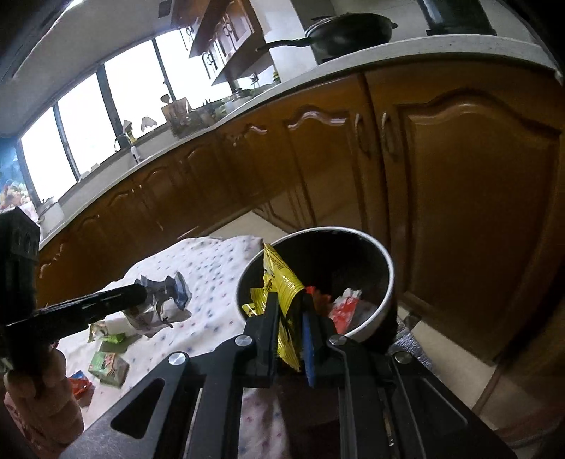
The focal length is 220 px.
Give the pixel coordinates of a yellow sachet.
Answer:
(282, 281)

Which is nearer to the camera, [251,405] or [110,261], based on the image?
[251,405]

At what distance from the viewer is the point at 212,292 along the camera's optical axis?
33.4cm

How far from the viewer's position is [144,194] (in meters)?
1.323

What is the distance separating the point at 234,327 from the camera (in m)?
0.257

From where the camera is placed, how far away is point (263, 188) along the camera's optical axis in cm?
122.6

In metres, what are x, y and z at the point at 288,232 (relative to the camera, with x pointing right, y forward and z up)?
(0.007, 1.303, 0.059)

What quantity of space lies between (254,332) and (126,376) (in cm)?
32.5

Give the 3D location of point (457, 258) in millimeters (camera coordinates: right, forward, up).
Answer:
(388, 385, -37)

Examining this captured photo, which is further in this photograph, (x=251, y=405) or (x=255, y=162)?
(x=255, y=162)

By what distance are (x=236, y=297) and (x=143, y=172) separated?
1515 mm

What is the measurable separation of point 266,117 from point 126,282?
2.464 ft

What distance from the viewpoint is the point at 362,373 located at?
0.062 meters

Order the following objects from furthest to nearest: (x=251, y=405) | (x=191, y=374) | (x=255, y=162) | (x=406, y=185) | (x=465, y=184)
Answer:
(x=255, y=162) > (x=406, y=185) > (x=465, y=184) > (x=251, y=405) > (x=191, y=374)

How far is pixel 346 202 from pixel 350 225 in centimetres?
8.8

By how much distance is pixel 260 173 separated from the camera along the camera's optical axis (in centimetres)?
114.6

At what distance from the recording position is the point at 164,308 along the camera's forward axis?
5.90 inches

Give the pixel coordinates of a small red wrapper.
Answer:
[80,383]

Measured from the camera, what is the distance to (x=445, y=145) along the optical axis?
28.8 centimetres
